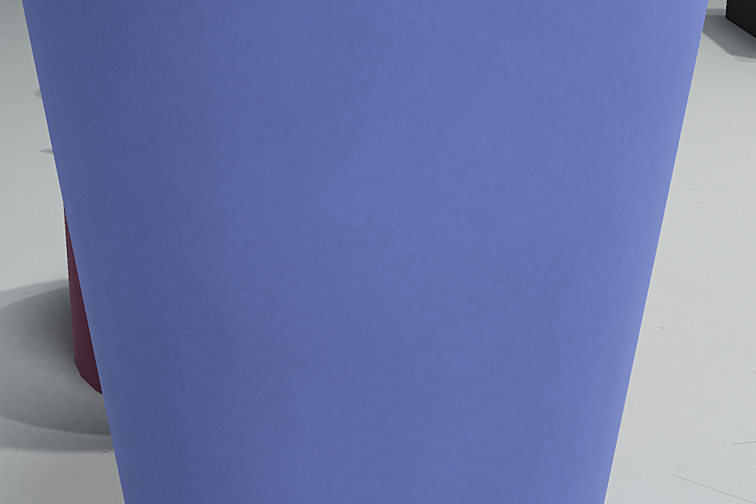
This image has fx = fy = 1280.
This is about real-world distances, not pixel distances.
The point at (162, 200) to the point at (231, 207), how far?

0.9cm.

The point at (552, 430) to the point at (550, 352), how far?

1.2cm.

The point at (231, 410) to the point at (755, 294), how far?

24.7cm.

How far is the point at (231, 207) from me, looking through this camera?

14.0cm.

Let me know the depth of the point at (401, 278).

14.1cm.

